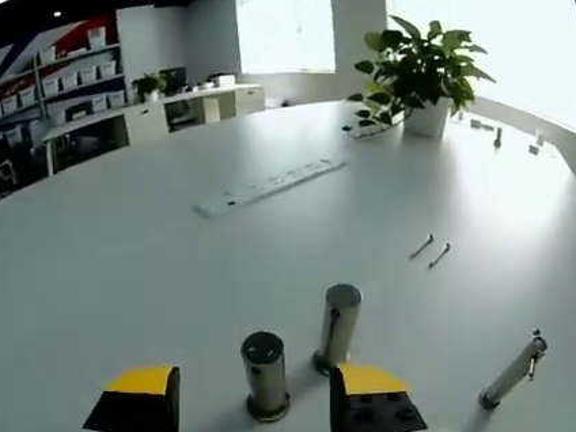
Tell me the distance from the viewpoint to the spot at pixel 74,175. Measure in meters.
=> Depth: 0.570 m.
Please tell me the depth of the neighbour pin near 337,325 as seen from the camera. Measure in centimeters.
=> Maybe 14.3 cm.
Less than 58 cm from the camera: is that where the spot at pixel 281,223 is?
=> Yes.
